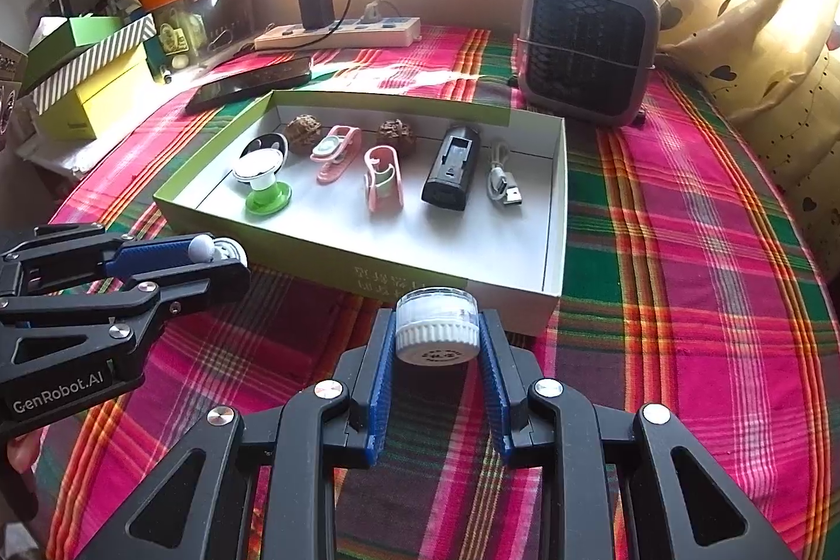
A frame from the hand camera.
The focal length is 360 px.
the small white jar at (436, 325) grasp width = 1.0 in.
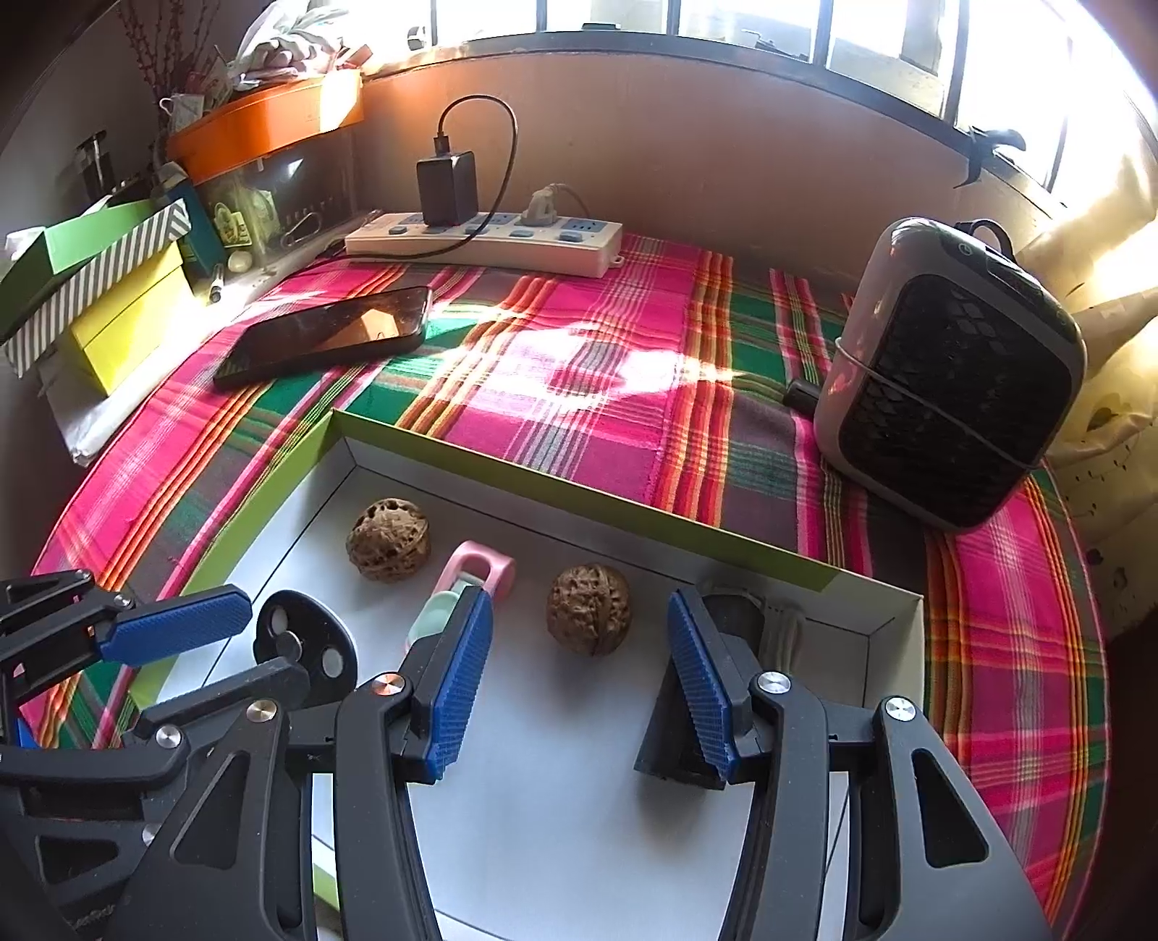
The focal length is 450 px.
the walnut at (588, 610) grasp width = 1.0 in.
